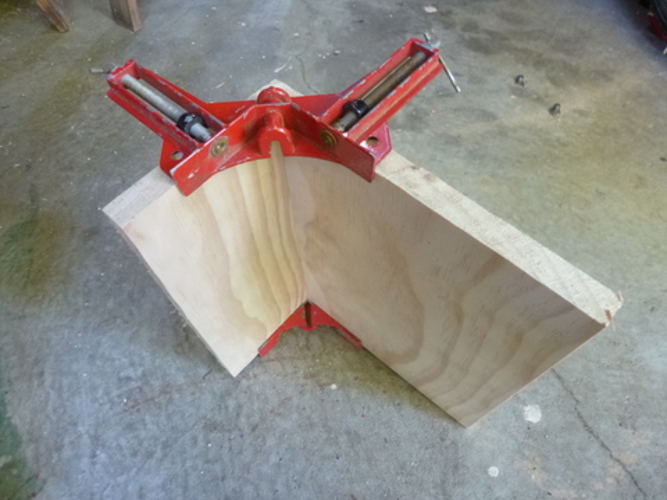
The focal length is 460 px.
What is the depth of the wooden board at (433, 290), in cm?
39.0
